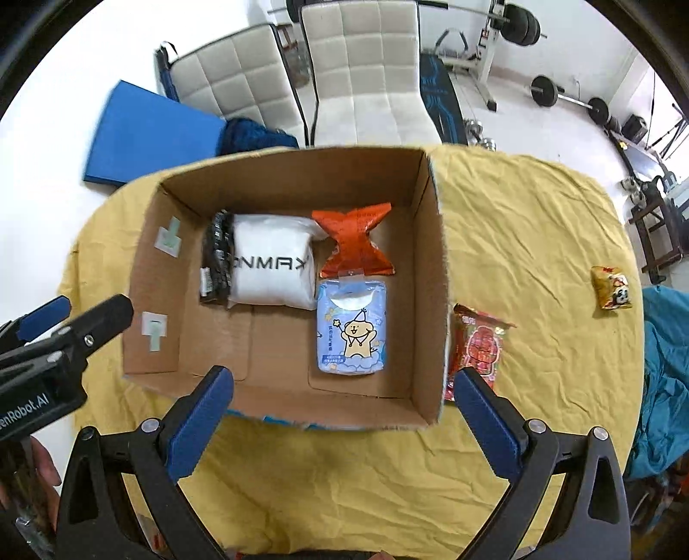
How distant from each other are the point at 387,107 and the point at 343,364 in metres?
0.928

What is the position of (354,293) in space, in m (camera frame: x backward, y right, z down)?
(-0.278, 0.012, 0.000)

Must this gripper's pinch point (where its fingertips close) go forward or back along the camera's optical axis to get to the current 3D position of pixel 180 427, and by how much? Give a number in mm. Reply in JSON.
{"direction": "back", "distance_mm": 62}

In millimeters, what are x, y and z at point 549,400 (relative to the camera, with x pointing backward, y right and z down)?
(-261, 287, 148)

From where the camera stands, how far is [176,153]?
22.10 inches

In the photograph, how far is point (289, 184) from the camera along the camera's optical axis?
293mm

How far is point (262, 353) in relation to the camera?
0.314 metres

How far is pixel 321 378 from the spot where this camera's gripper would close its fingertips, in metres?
0.183

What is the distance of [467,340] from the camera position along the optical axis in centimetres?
28.1

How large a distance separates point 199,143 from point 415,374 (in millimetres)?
829

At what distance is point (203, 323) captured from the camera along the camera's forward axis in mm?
330

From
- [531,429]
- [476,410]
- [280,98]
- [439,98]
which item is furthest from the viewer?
[439,98]

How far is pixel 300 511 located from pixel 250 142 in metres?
0.922

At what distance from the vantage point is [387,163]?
25.0 cm

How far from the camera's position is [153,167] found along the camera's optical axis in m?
0.507

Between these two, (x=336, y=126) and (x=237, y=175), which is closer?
(x=237, y=175)

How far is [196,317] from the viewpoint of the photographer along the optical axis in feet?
1.092

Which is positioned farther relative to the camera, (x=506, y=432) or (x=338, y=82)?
(x=338, y=82)

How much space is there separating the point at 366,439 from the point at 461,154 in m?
0.428

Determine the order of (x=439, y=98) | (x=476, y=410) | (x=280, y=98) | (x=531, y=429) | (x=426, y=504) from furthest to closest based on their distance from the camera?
(x=439, y=98) > (x=280, y=98) > (x=426, y=504) > (x=476, y=410) > (x=531, y=429)

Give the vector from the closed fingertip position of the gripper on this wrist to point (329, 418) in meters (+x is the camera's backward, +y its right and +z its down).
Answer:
(-0.080, -0.012, 0.070)

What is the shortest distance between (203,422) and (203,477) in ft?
1.097

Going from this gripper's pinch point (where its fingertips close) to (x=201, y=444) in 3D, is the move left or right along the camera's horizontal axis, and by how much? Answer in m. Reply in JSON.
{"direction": "left", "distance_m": 0.054}

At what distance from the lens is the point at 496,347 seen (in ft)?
0.900

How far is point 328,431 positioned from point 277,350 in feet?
0.388

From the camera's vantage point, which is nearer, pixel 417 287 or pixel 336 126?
pixel 417 287

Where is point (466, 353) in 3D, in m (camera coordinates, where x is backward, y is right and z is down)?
(-0.277, 0.143, 0.070)
